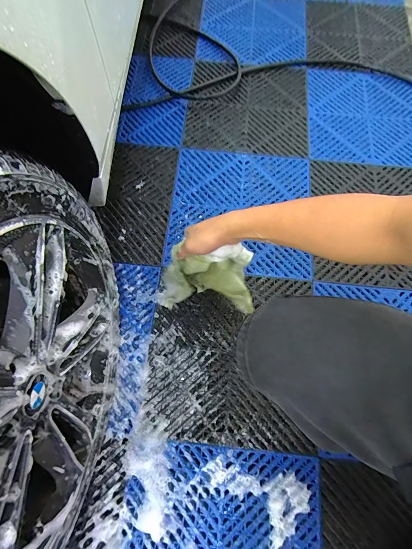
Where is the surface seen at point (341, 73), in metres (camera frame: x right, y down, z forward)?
(0.464, -0.690, 0.995)

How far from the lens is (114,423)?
0.63m

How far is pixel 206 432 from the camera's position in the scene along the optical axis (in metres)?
0.63

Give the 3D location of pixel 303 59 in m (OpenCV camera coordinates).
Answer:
(0.339, -0.744, 1.005)

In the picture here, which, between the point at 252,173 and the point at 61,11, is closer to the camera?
the point at 61,11

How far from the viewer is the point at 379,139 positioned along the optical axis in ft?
3.01

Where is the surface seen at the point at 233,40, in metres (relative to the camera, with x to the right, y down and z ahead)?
(0.098, -0.819, 1.013)

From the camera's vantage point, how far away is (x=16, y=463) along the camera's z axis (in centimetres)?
34.0

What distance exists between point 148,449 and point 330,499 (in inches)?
15.29

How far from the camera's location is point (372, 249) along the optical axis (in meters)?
0.36

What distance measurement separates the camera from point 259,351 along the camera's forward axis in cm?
38.0

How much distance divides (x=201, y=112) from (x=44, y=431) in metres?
0.93

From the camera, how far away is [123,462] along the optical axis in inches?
24.10

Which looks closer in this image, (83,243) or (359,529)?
(83,243)

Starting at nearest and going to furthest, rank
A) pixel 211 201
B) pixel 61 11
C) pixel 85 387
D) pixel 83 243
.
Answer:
pixel 61 11
pixel 83 243
pixel 85 387
pixel 211 201

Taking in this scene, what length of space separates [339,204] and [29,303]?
0.40m

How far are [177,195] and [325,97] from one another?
24.44 inches

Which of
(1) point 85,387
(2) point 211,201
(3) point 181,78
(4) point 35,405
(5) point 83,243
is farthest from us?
(3) point 181,78

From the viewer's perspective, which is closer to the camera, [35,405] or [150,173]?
[35,405]

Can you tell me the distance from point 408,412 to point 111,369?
527mm

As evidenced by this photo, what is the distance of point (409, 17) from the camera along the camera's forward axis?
3.810 feet

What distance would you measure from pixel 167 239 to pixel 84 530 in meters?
0.65

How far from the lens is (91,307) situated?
0.52 meters
